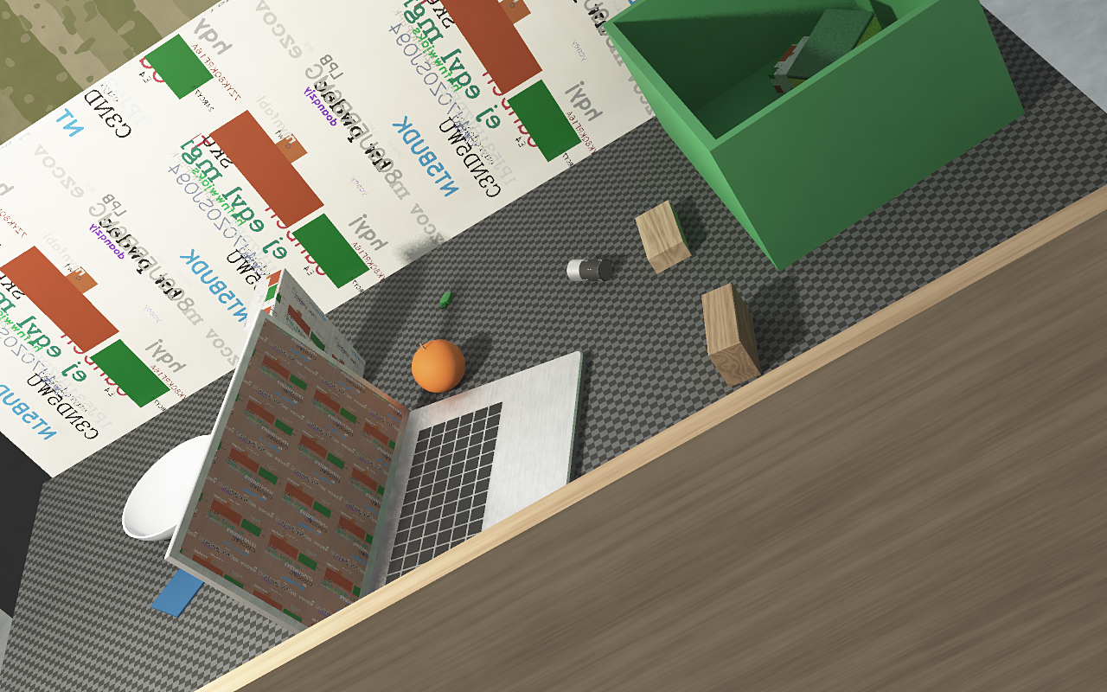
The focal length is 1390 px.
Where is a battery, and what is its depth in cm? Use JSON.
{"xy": [590, 270], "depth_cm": 162.1}
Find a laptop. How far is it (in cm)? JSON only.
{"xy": [360, 475], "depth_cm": 151.4}
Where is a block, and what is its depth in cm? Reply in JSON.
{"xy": [730, 335], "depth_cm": 136.0}
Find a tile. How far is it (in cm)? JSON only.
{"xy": [177, 593], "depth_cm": 163.0}
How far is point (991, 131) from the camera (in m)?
1.447
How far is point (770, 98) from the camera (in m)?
1.718
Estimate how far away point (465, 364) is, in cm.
165.9
